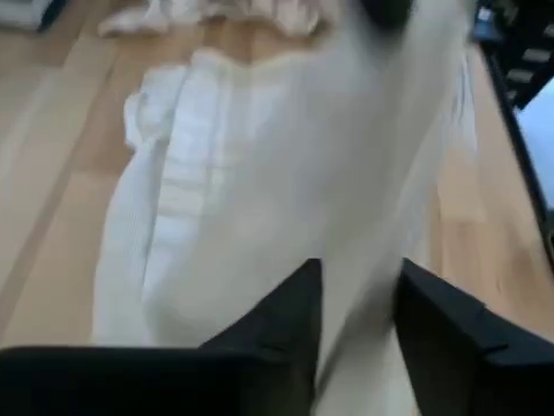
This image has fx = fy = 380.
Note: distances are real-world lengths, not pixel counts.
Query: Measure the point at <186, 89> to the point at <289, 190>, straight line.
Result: I get 14.3 centimetres.
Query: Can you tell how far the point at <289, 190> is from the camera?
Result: Somewhere near 29.0 centimetres.
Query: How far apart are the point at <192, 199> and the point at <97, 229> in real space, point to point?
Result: About 6.9 centimetres apart.
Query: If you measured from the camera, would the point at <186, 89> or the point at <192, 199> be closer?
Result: The point at <192, 199> is the nearer one.
